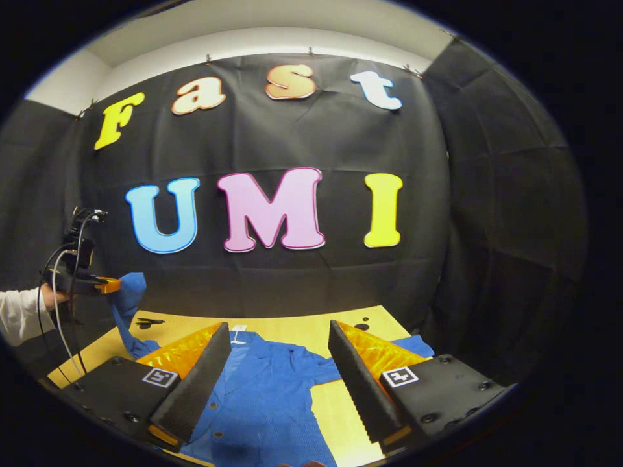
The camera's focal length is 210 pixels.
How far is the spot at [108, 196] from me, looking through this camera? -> 0.545 m.
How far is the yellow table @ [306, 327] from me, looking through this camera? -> 0.671 m.
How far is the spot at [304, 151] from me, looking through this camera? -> 0.671 m.
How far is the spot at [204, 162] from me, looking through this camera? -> 0.627 m.
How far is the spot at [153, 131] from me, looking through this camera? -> 0.558 m.
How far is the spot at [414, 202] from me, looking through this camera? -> 0.748 m.
